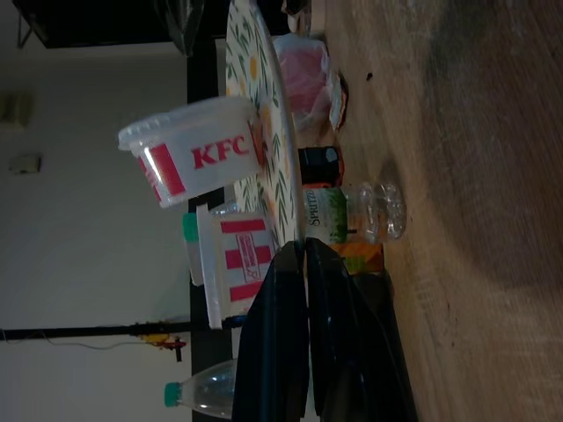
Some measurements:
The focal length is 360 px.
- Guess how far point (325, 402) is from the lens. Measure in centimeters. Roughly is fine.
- 7cm.
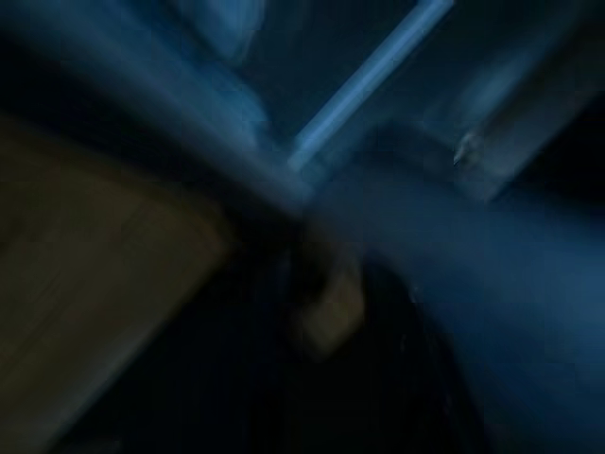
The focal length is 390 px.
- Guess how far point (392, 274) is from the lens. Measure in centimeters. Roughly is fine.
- 9cm.
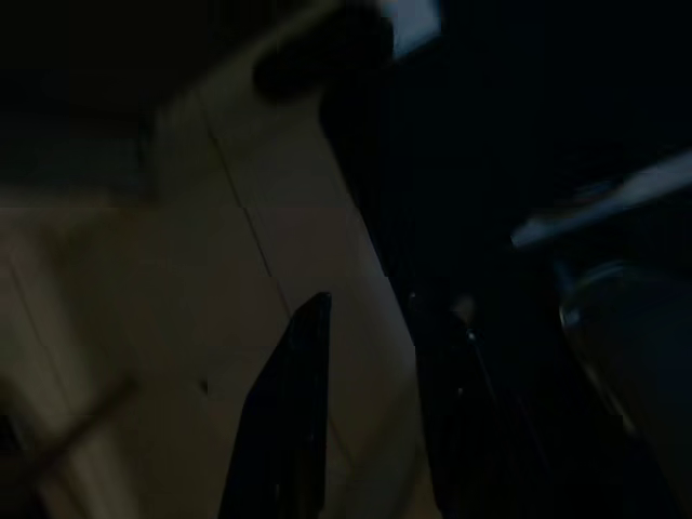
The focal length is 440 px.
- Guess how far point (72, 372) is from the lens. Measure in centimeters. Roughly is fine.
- 88cm.
